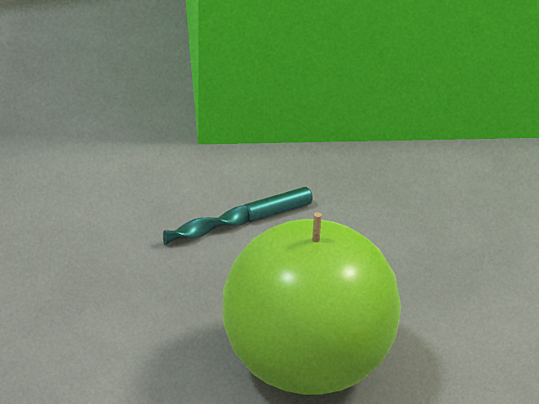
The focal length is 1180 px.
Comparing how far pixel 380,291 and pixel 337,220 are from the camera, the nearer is pixel 380,291.
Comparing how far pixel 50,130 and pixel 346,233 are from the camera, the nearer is pixel 346,233.
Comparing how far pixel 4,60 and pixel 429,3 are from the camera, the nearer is pixel 429,3.
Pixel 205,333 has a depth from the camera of 427mm.
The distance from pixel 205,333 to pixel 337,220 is 90mm.
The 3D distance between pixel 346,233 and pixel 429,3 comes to 156mm.
